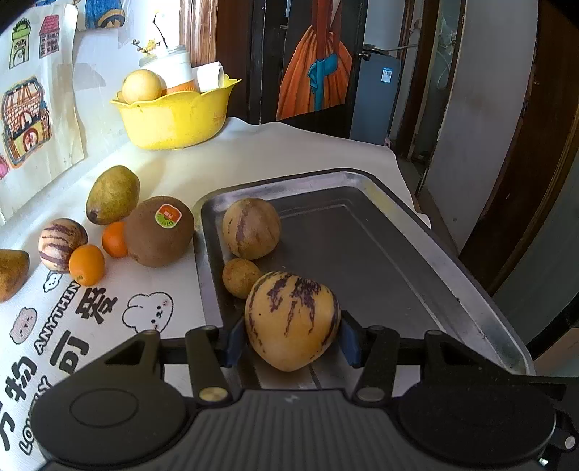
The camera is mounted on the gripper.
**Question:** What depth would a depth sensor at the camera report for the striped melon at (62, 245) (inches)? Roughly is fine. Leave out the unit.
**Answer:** 6

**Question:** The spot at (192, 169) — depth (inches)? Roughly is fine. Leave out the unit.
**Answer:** 13

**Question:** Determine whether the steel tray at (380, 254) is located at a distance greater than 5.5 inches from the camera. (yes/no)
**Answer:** yes

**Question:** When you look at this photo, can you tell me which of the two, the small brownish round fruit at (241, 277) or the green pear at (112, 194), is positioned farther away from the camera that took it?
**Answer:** green pear

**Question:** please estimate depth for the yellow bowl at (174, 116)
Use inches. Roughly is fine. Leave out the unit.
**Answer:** 12

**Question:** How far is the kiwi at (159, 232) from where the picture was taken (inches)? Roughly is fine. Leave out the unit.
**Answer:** 7

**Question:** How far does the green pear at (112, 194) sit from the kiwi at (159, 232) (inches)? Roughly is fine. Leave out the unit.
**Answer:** 4

